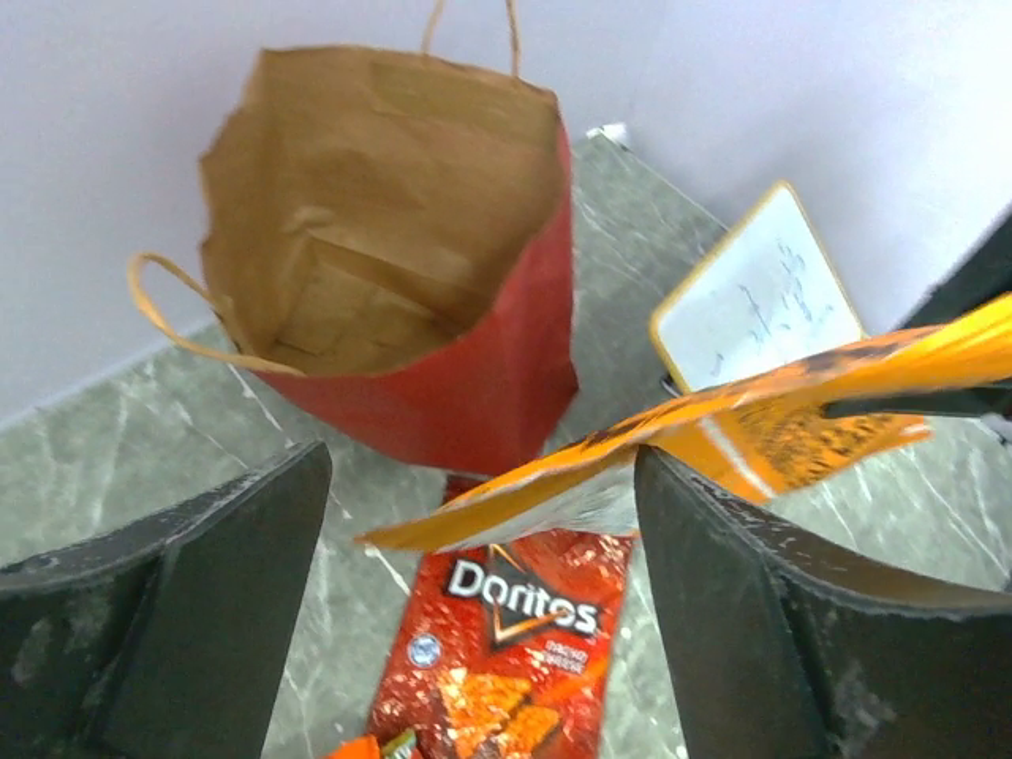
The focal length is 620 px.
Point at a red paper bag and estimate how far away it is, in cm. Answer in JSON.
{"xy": [388, 249], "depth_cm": 61.7}
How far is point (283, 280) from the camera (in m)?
0.611
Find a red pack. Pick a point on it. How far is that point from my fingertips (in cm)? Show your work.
Where the fingertips would meet: at (509, 461), depth: about 14.9 cm
Red pack: at (497, 668), depth: about 47.4 cm
Ahead = object depth - fingertip depth = 47.4 - 14.9 = 32.5 cm
Right of the fingertips: about -0.7 cm
Down from the fingertips: about 20.0 cm
Straight-line distance = sqrt(ahead^2 + right^2 + down^2) = sqrt(32.5^2 + (-0.7)^2 + 20.0^2) = 38.2 cm
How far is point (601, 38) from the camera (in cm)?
73.6
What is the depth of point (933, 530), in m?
0.616
